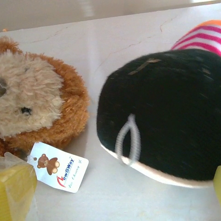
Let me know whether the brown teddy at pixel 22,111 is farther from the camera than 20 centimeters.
no
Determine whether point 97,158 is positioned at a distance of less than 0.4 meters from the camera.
yes
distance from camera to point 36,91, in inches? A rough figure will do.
Around 6 inches.
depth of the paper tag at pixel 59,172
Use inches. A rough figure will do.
7 inches, roughly.
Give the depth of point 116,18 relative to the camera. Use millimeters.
Looks like 381 millimeters.
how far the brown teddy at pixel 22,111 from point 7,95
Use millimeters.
I get 17 millimeters.
